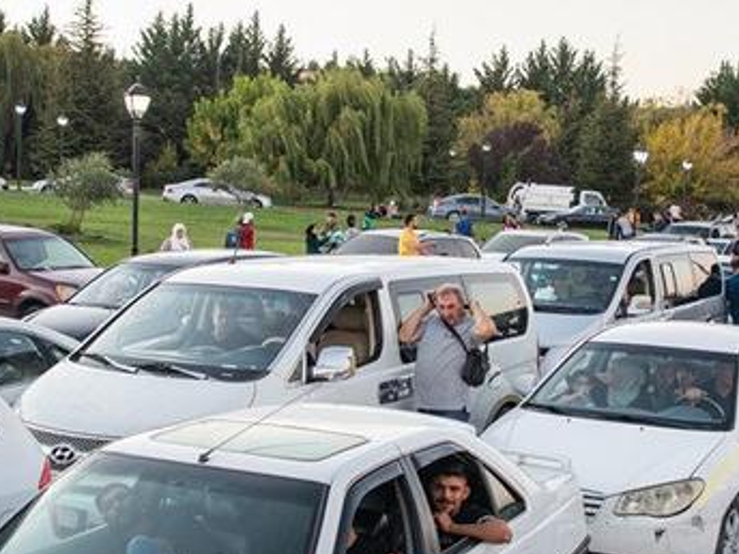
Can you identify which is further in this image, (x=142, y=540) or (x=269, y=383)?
(x=269, y=383)

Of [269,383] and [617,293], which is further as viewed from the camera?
[617,293]

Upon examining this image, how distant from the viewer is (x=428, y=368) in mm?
8840

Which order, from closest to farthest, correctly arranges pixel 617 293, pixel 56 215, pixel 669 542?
pixel 669 542 < pixel 617 293 < pixel 56 215

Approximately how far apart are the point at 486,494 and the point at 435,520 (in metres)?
0.50

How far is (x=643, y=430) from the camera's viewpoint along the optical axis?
323 inches

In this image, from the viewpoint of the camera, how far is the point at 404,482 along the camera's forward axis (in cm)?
509

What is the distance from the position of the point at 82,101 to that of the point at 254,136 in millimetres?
15550

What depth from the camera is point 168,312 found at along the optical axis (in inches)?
367

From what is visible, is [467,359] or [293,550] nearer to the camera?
[293,550]

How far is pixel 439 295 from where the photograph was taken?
28.8 feet

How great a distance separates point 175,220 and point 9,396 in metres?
37.5

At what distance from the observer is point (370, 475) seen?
4870 millimetres

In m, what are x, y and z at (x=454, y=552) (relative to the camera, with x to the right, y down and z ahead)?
(0.37, 1.20, 5.28)

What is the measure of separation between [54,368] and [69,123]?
221 ft

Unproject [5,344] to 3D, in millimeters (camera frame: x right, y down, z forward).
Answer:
(-2810, 525, 9582)

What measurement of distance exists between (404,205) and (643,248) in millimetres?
55022

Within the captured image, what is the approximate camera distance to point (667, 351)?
899 cm

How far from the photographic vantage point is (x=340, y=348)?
8.44 m

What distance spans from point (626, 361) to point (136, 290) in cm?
702

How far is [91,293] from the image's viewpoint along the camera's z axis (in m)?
14.5

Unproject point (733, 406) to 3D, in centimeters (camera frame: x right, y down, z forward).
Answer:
(254, 91, 839)

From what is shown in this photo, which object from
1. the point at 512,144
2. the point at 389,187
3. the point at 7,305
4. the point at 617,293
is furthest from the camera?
the point at 512,144
